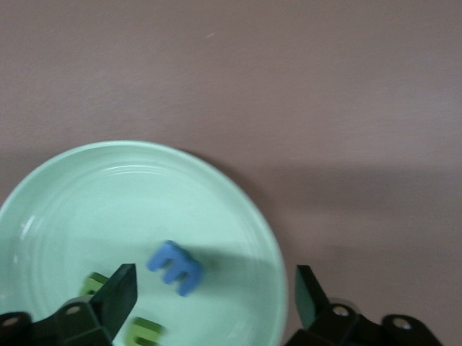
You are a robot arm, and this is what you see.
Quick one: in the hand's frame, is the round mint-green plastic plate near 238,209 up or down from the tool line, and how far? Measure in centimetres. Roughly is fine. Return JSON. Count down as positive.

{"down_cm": -4}

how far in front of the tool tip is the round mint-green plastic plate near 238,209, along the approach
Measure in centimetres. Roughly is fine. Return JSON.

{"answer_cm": 2}

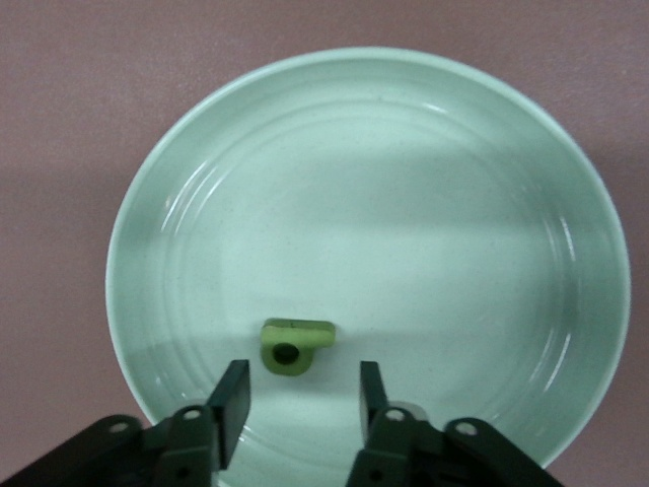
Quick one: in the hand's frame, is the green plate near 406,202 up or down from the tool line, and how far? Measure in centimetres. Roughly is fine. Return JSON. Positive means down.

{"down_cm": -8}

